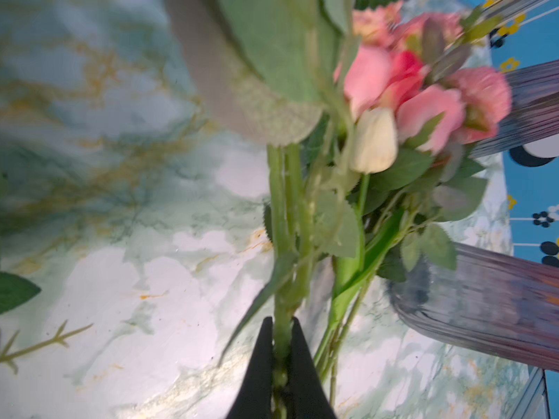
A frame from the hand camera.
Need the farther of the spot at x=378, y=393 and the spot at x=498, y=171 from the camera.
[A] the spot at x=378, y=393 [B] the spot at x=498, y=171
[B]
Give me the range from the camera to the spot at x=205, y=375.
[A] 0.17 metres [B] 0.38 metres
[A]
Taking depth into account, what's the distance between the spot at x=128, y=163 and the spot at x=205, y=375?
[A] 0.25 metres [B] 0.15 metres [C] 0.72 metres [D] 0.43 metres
[B]
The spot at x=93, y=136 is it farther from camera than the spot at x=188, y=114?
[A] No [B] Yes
[A]
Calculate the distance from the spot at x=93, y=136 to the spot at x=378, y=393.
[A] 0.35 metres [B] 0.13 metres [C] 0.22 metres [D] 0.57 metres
[A]
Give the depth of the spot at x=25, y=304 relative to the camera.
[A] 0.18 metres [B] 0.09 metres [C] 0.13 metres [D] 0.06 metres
[C]
